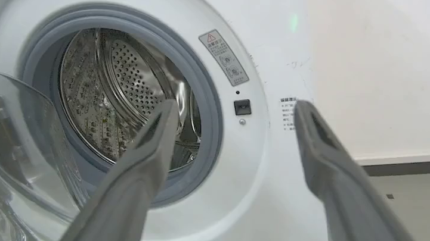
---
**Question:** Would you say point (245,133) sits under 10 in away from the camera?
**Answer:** no

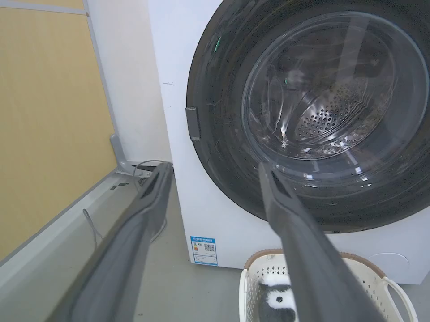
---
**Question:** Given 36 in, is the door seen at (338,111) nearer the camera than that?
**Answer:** yes

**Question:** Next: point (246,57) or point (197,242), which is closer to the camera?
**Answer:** point (246,57)

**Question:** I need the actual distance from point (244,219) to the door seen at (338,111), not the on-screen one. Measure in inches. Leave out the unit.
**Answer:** 12.2

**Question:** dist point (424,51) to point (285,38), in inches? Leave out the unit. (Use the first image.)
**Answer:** 25.0

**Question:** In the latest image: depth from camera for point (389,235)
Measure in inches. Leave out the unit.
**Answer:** 18.5

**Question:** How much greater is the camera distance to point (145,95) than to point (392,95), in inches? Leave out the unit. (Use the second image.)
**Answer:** 24.8

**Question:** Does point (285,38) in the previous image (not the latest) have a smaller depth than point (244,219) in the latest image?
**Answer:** yes

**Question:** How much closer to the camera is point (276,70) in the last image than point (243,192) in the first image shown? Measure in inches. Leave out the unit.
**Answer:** 3.0

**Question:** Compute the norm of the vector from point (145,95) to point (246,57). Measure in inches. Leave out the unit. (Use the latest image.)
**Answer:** 30.0

